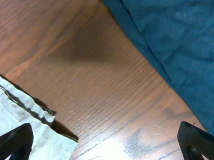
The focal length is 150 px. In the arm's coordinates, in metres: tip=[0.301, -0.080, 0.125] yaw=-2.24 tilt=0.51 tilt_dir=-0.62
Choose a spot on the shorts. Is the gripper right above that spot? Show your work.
Shorts: pixel (0, 119)
Going straight down, the gripper lands at: (107, 110)
Gap right in the picture ~ -0.170 m
Gap up in the picture ~ -0.016 m
Picture right, in the arm's axes = (cos(yaw), sin(yaw)) = (cos(-2.24), sin(-2.24)) = (-0.620, -0.784)
Picture up, in the arm's axes = (-sin(yaw), cos(yaw)) = (0.784, -0.620)
Move = gap right * picture right + gap up * picture up = -0.170 * (-0.620, -0.784) + (-0.016) * (0.784, -0.620) = (0.093, 0.143) m
Goal = tip + move = (0.301, -0.080) + (0.093, 0.143) = (0.394, 0.063) m
Length of the move = sqrt(0.093**2 + 0.143**2) = 0.171 m
Lined up (within 0.02 m)? 0.171 >= 0.02, so no
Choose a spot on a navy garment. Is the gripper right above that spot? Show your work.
Navy garment: pixel (196, 50)
Going straight down, the gripper lands at: (107, 110)
Gap right in the picture ~ 0.140 m
Gap up in the picture ~ 0.094 m
Picture right, in the arm's axes = (cos(yaw), sin(yaw)) = (cos(-2.24), sin(-2.24)) = (-0.620, -0.784)
Picture up, in the arm's axes = (-sin(yaw), cos(yaw)) = (0.784, -0.620)
Move = gap right * picture right + gap up * picture up = 0.140 * (-0.620, -0.784) + 0.094 * (0.784, -0.620) = (-0.013, -0.168) m
Goal = tip + move = (0.301, -0.080) + (-0.013, -0.168) = (0.288, -0.248) m
Length of the move = sqrt((-0.013)**2 + (-0.168)**2) = 0.169 m
Lined up (within 0.02 m)? 0.169 >= 0.02, so no
